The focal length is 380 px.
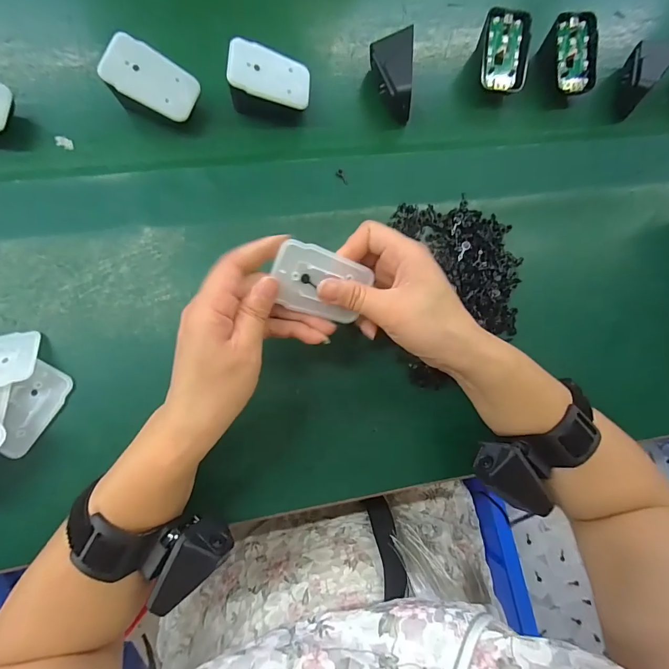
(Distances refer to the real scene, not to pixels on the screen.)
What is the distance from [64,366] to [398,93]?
356mm

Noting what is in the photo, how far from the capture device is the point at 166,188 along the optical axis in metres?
0.32

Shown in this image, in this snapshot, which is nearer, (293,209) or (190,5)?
(293,209)

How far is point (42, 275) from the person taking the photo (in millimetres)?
300

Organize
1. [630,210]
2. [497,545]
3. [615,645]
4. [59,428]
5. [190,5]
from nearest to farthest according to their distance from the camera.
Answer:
[615,645] → [59,428] → [630,210] → [497,545] → [190,5]

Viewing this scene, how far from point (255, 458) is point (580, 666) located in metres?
0.23

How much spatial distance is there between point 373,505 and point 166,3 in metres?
0.74

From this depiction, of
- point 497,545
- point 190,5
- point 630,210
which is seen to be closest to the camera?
point 630,210

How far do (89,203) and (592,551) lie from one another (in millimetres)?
470

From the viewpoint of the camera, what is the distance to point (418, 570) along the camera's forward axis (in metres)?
0.33

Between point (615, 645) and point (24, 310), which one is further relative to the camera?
point (24, 310)

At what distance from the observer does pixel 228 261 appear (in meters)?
0.23

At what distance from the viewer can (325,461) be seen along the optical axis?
31.7 cm

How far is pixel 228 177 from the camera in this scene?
0.33m

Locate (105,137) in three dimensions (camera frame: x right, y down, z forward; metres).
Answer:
(-0.197, -0.169, 0.328)

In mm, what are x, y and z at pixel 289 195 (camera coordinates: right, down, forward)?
(-39, -121, 333)

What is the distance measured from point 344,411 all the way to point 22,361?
24.6 cm

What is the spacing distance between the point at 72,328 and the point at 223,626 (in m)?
0.29

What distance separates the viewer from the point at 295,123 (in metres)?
0.35

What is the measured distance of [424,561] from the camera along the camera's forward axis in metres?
0.35

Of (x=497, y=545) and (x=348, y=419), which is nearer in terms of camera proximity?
(x=348, y=419)

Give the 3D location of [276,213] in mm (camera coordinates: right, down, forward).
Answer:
(-50, -104, 328)

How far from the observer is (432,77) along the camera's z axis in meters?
0.38
